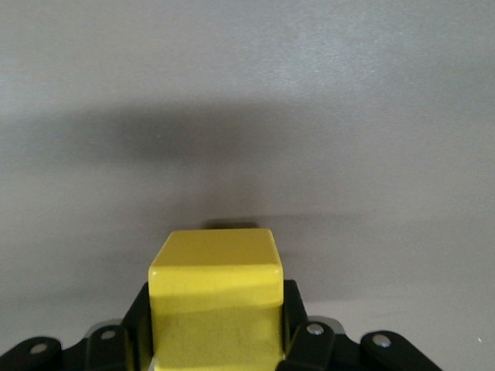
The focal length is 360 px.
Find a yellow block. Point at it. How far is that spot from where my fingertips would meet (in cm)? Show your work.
Where the fingertips would meet: at (220, 298), depth ≈ 16.4 cm
Yellow block: at (216, 279), depth ≈ 12.9 cm
Forward = object depth - fingertip depth = 12.9 - 16.4 = -3.5 cm
Right of the fingertips ≈ 0.1 cm
Down from the fingertips ≈ -1.9 cm
Total distance = sqrt(forward^2 + right^2 + down^2) = sqrt((-3.5)^2 + 0.1^2 + (-1.9)^2) = 4.0 cm
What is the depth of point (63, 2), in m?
0.165
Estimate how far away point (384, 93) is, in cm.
17.1
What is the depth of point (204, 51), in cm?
16.9
